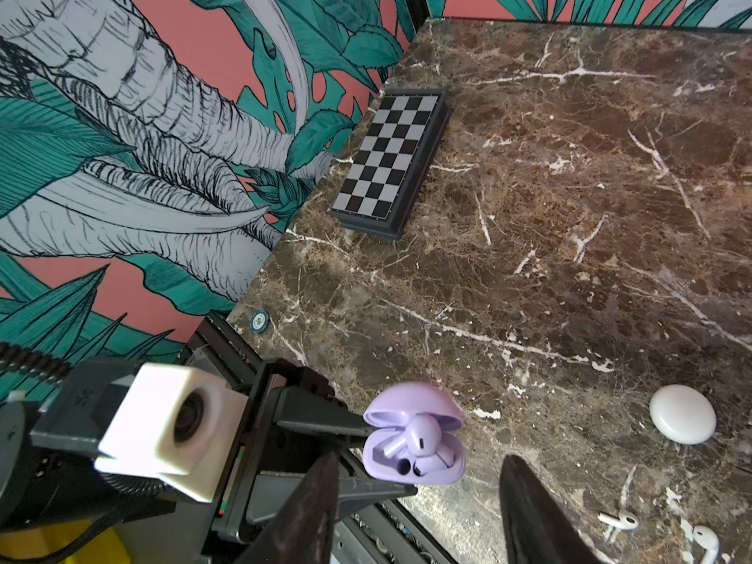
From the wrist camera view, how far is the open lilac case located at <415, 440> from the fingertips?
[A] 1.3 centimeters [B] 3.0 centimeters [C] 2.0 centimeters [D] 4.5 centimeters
D
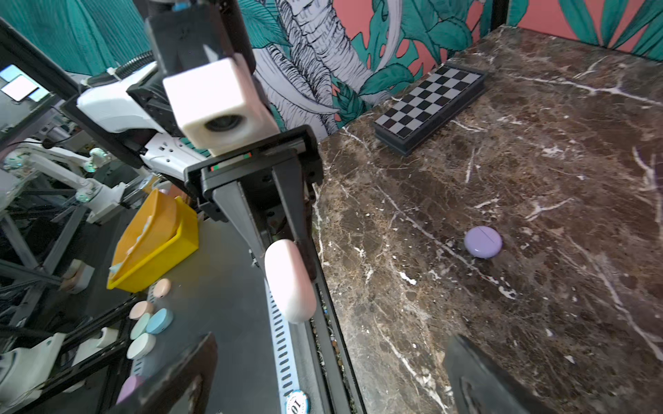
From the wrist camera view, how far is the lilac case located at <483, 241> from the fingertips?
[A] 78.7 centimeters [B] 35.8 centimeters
B
